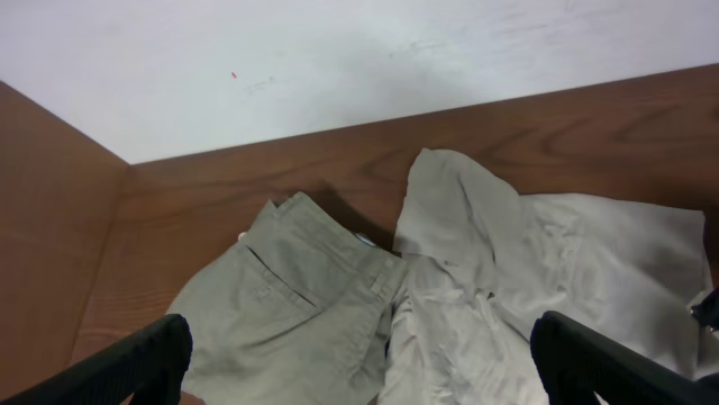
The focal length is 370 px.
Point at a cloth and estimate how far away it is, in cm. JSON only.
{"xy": [283, 305], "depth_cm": 43.1}
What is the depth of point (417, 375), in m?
0.478
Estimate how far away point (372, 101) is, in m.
0.628
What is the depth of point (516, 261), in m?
0.508
